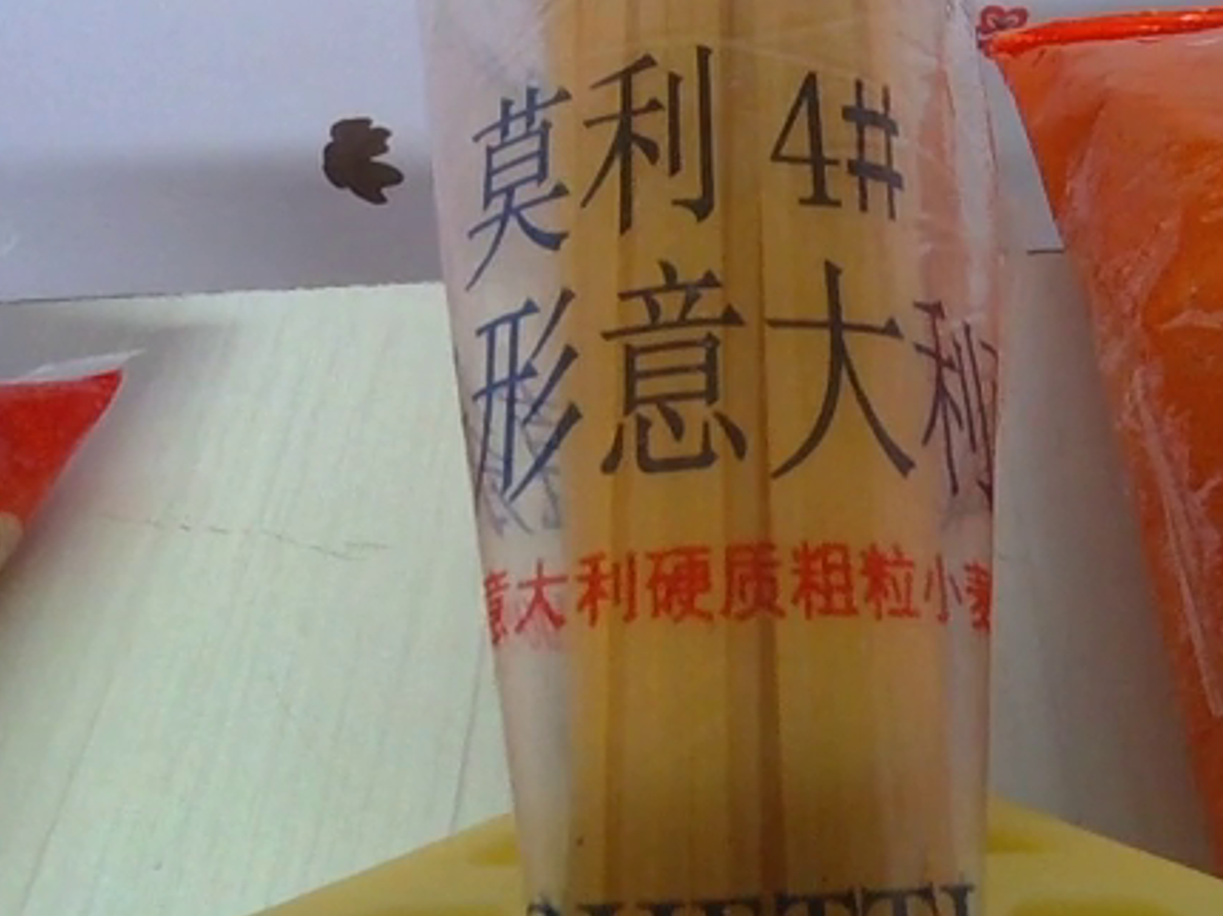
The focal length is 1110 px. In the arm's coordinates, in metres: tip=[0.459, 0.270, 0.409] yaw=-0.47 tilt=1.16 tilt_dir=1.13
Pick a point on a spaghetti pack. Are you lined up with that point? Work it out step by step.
Spaghetti pack: at (715, 288)
Going straight down, the gripper lands at: (759, 839)
Error right in the image ≈ 0.003 m
Error up in the image ≈ 0.009 m
Image right, in the arm's axes = (cos(yaw), sin(yaw)) = (cos(-0.47), sin(-0.47)) = (0.892, -0.453)
Image up, in the arm's axes = (-sin(yaw), cos(yaw)) = (0.453, 0.892)
Move = error right × image right + error up × image up = 0.003 × (0.892, -0.453) + 0.009 × (0.453, 0.892) = (0.007, 0.007) m
Goal = tip + move = (0.459, 0.270) + (0.007, 0.007) = (0.466, 0.277) m
Distance to move = √(0.007² + 0.007²) = 0.010 m
Lined up (within 0.02 m)? 0.010 < 0.02, so yes
